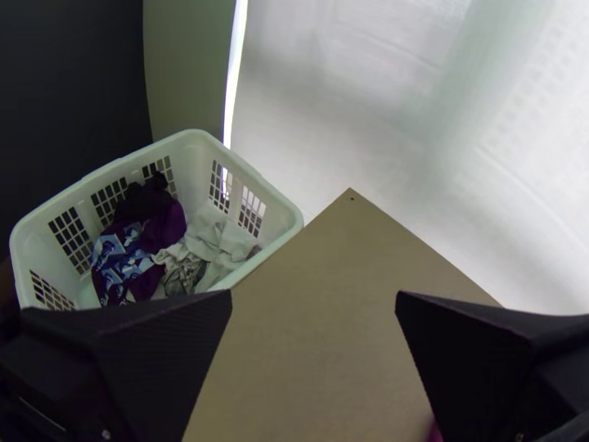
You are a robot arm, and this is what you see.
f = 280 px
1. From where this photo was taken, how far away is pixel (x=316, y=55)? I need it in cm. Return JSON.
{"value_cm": 51.8}
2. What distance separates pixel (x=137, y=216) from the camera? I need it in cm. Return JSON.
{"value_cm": 56.5}
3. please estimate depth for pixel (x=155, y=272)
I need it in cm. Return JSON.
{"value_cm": 56.9}
